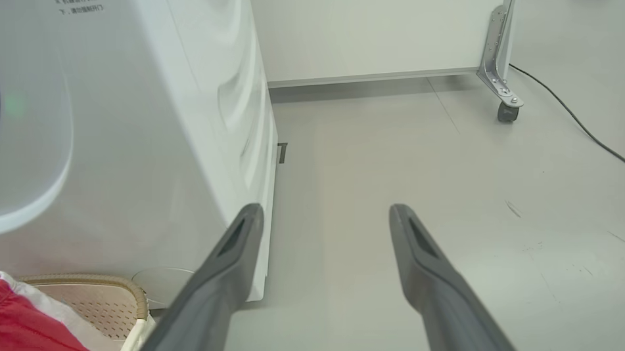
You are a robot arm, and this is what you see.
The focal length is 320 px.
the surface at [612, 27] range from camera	127.8 cm.
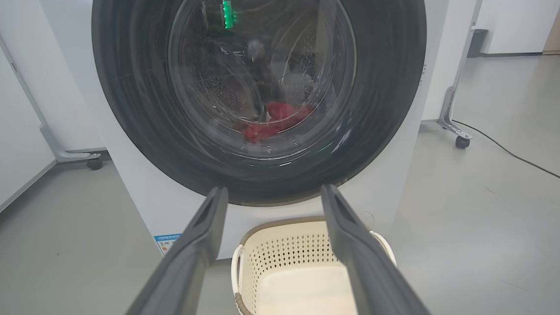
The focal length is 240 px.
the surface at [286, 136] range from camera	46.0 cm.
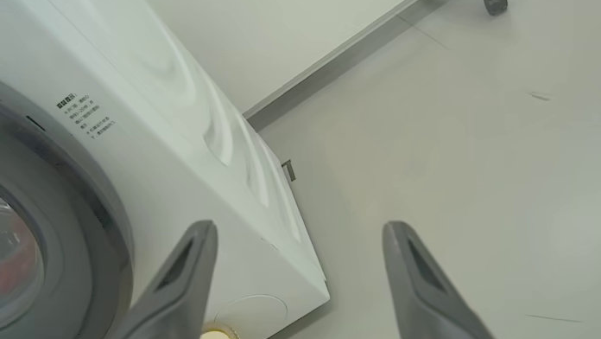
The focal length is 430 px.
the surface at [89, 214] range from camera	39.8 cm.
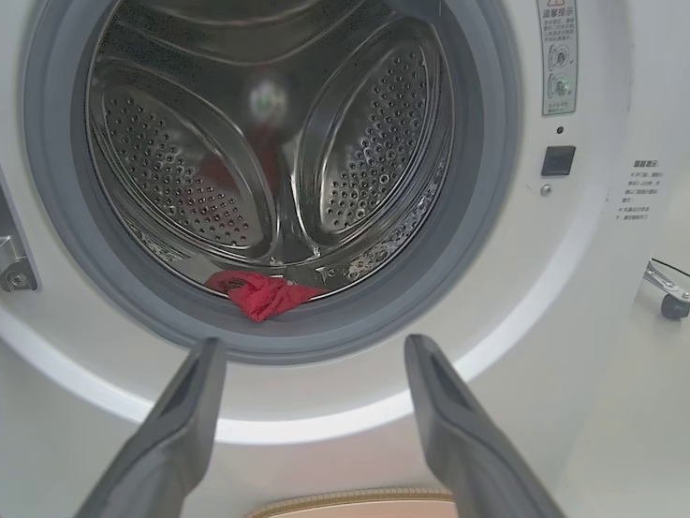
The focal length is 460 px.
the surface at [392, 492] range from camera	44.8 cm.
